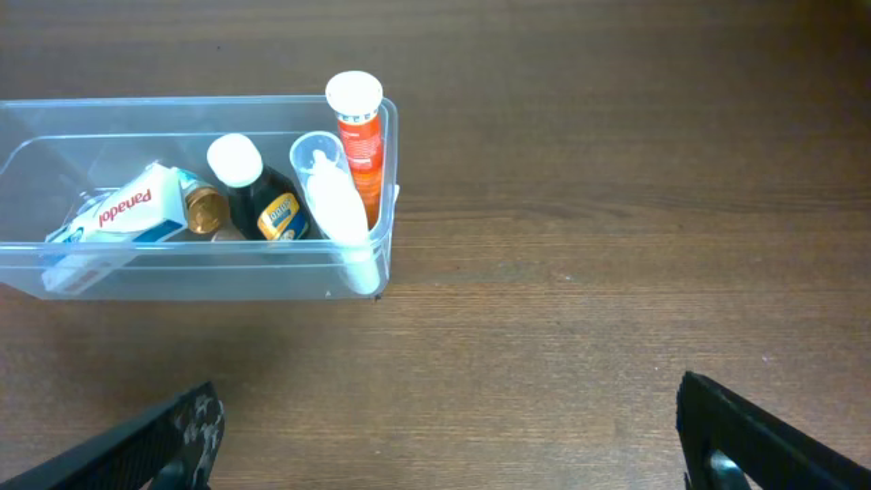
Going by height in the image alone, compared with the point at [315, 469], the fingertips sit higher.
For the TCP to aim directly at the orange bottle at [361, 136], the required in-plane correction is 4.7 cm left and 1.5 cm up.
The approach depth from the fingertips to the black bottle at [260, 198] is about 22.5 cm.
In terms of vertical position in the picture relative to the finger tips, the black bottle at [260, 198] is further up.
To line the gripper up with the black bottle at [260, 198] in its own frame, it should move 12.3 cm left and 2.9 cm down.
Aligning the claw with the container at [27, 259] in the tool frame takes 27.0 cm left and 5.9 cm down.
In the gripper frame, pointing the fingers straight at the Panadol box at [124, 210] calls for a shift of 23.1 cm left and 4.2 cm down.
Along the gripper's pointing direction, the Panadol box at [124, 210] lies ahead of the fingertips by 23.5 cm.
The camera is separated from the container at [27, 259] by 29.1 cm.
